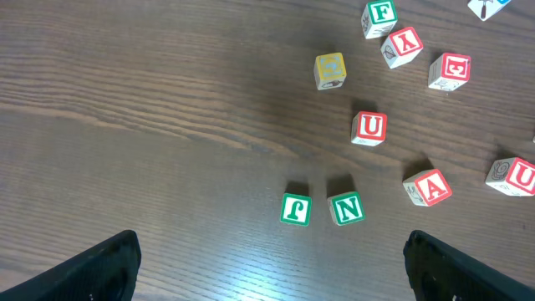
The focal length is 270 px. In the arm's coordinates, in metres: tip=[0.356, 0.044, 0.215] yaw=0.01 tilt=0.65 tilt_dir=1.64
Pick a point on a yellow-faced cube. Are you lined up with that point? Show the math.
Yellow-faced cube: pixel (329, 67)
Where the gripper would land if lowered vertically: (277, 217)
Error right in the picture ≈ 0.060 m
Error up in the picture ≈ 0.169 m
Picture right, in the arm's axes = (cos(yaw), sin(yaw)) = (cos(0.01), sin(0.01)) = (1.000, 0.010)
Picture up, in the arm's axes = (-sin(yaw), cos(yaw)) = (-0.010, 1.000)
Move = error right × picture right + error up × picture up = 0.060 × (1.000, 0.010) + 0.169 × (-0.010, 1.000) = (0.058, 0.170) m
Goal = tip + move = (0.356, 0.044) + (0.058, 0.170) = (0.414, 0.214) m
Length of the move = √(0.058² + 0.170²) = 0.180 m
Lined up (within 0.02 m)? 0.180 ≥ 0.02, so no
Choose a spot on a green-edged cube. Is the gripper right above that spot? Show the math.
Green-edged cube: pixel (296, 210)
Where the gripper would land if lowered vertically: (277, 217)
Error right in the picture ≈ 0.020 m
Error up in the picture ≈ 0.009 m
Picture right, in the arm's axes = (cos(yaw), sin(yaw)) = (cos(0.01), sin(0.01)) = (1.000, 0.010)
Picture up, in the arm's axes = (-sin(yaw), cos(yaw)) = (-0.010, 1.000)
Move = error right × picture right + error up × picture up = 0.020 × (1.000, 0.010) + 0.009 × (-0.010, 1.000) = (0.020, 0.009) m
Goal = tip + move = (0.356, 0.044) + (0.020, 0.009) = (0.376, 0.053) m
Length of the move = √(0.020² + 0.009²) = 0.022 m
Lined up (within 0.02 m)? 0.022 ≥ 0.02, so no
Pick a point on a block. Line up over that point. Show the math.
Block: pixel (379, 15)
Where the gripper would land if lowered vertically: (277, 217)
Error right in the picture ≈ 0.121 m
Error up in the picture ≈ 0.234 m
Picture right, in the arm's axes = (cos(yaw), sin(yaw)) = (cos(0.01), sin(0.01)) = (1.000, 0.010)
Picture up, in the arm's axes = (-sin(yaw), cos(yaw)) = (-0.010, 1.000)
Move = error right × picture right + error up × picture up = 0.121 × (1.000, 0.010) + 0.234 × (-0.010, 1.000) = (0.119, 0.235) m
Goal = tip + move = (0.356, 0.044) + (0.119, 0.235) = (0.475, 0.279) m
Length of the move = √(0.119² + 0.235²) = 0.263 m
Lined up before the move (within 0.02 m)? 0.263 ≥ 0.02, so no
